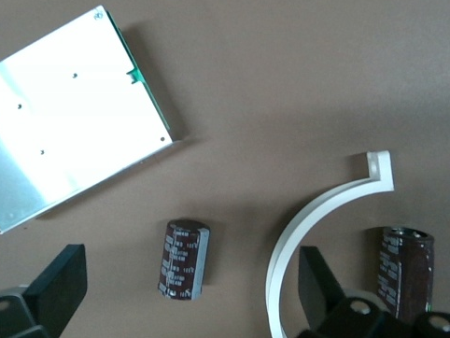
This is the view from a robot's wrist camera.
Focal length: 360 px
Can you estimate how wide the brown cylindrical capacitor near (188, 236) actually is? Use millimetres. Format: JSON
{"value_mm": 28}
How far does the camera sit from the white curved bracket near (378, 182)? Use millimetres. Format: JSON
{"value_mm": 227}
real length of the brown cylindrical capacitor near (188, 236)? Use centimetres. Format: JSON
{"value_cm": 5.1}
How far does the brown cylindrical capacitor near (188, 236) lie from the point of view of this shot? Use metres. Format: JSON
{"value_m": 0.237}
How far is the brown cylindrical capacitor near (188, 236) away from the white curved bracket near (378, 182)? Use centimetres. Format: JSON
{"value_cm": 12.6}
